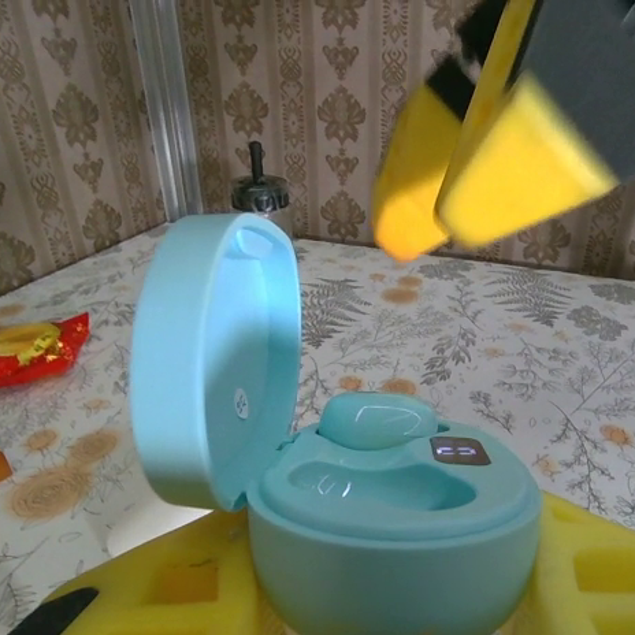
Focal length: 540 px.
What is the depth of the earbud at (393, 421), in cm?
9.2
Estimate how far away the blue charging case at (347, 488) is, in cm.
6.1
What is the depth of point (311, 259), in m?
0.671
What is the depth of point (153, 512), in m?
0.274
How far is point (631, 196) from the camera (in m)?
0.644
